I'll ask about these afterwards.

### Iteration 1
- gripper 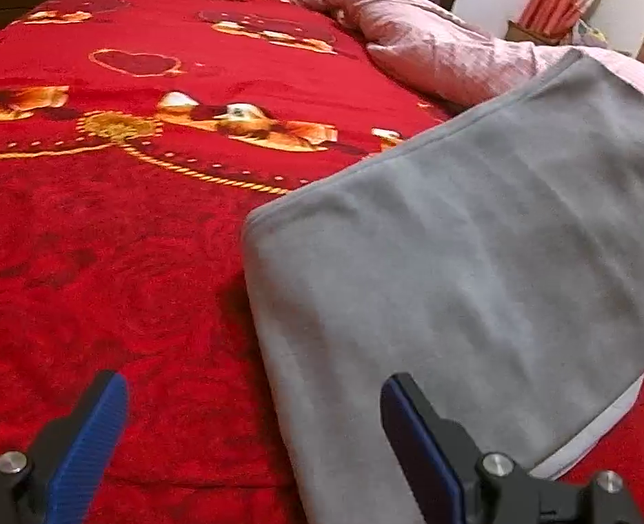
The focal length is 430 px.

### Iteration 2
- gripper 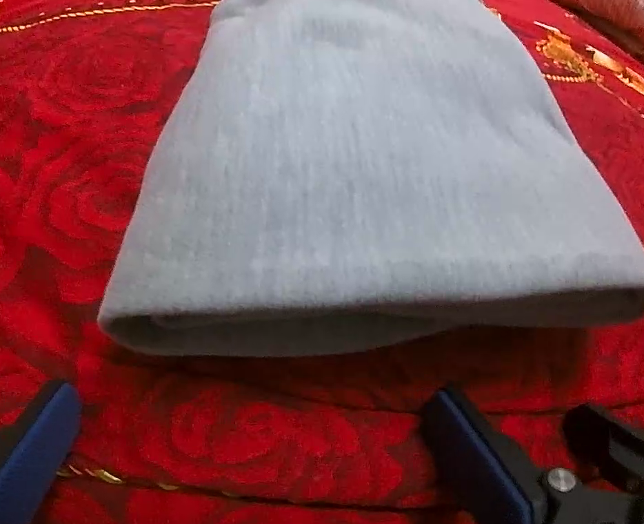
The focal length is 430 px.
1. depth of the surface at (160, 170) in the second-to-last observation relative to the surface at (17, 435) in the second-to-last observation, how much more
0.182 m
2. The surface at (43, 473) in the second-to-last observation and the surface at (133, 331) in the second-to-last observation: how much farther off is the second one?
0.145 m
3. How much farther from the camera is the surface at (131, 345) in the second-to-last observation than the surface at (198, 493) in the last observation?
0.111 m
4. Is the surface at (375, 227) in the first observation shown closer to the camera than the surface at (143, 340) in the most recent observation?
no
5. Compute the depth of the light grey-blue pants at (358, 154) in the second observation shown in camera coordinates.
0.111 m
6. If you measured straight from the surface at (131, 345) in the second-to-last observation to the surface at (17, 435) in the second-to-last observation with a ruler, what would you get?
0.077 m
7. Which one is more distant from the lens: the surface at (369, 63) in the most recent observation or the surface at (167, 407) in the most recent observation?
the surface at (369, 63) in the most recent observation
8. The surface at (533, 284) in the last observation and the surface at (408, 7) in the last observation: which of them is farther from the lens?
the surface at (408, 7) in the last observation
